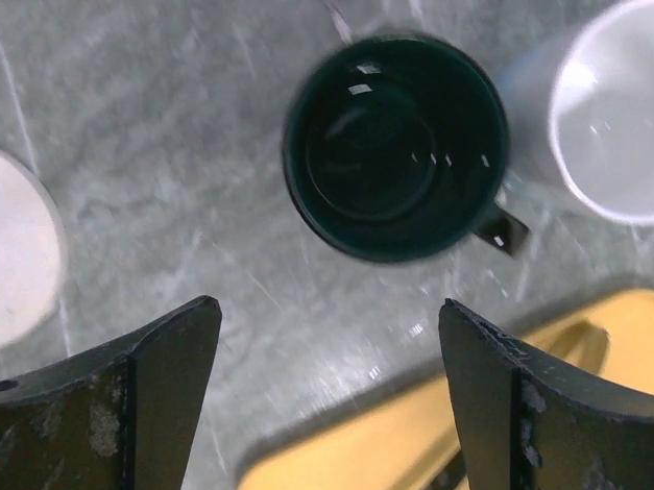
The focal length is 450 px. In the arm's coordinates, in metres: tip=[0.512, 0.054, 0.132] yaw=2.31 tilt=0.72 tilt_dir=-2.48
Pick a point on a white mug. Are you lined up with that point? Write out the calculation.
White mug: pixel (633, 96)
Going straight down, the gripper lands at: (322, 249)
Offset right in the picture: about 0.163 m
Offset up in the picture: about 0.085 m
Picture right, in the arm's axes = (cos(yaw), sin(yaw)) = (cos(2.31), sin(2.31)) = (-0.674, 0.739)
Picture up, in the arm's axes = (-sin(yaw), cos(yaw)) = (-0.739, -0.674)
Move = offset right * picture right + offset up * picture up = 0.163 * (-0.674, 0.739) + 0.085 * (-0.739, -0.674) = (-0.173, 0.063) m
Goal = tip + move = (0.512, 0.054) + (-0.173, 0.063) = (0.339, 0.117) m
Distance to move = sqrt((-0.173)^2 + 0.063^2) = 0.184 m
Lined up (within 0.02 m)? 0.184 >= 0.02, so no
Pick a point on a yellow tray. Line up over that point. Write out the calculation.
Yellow tray: pixel (372, 459)
Going straight down, the gripper lands at: (322, 249)
Offset right in the picture: about 0.033 m
Offset up in the picture: about -0.140 m
Picture right, in the arm's axes = (cos(yaw), sin(yaw)) = (cos(2.31), sin(2.31)) = (-0.674, 0.739)
Picture up, in the arm's axes = (-sin(yaw), cos(yaw)) = (-0.739, -0.674)
Move = offset right * picture right + offset up * picture up = 0.033 * (-0.674, 0.739) + (-0.140) * (-0.739, -0.674) = (0.081, 0.119) m
Goal = tip + move = (0.512, 0.054) + (0.081, 0.119) = (0.593, 0.173) m
Distance to move = sqrt(0.081^2 + 0.119^2) = 0.144 m
Lined up already (within 0.02 m)? 0.144 >= 0.02, so no
